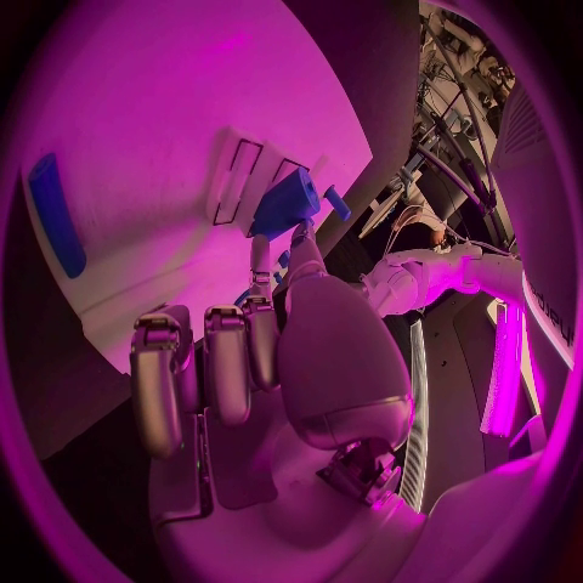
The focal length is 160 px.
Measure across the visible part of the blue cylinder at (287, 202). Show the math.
True size ≈ 5.8 cm
Opposite edges: (252, 227), (313, 186)
Size in the image = √((313 - 252)² + (227 - 186)²) = 73 px
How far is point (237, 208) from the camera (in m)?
0.117
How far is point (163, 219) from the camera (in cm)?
8.7
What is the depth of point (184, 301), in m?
0.176
